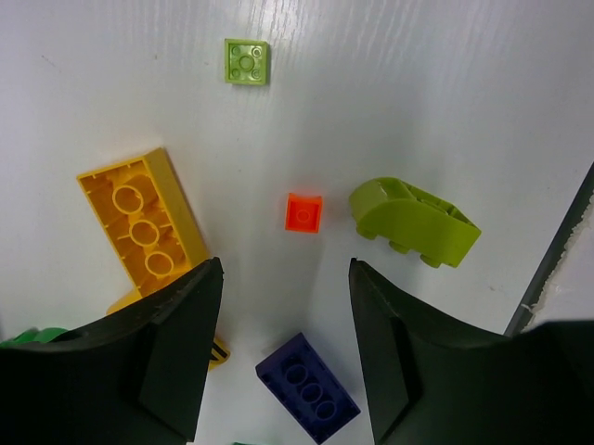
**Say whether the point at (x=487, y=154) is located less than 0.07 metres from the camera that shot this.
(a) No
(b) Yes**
a

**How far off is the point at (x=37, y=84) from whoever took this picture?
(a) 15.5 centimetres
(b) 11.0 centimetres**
a

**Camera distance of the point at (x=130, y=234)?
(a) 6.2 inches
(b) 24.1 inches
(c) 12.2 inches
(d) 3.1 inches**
a

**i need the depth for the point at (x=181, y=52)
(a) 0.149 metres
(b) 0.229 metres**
a

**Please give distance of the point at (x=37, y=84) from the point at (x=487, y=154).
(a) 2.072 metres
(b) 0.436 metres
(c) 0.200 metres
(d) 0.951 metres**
c

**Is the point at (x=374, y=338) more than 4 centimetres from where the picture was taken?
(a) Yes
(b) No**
a

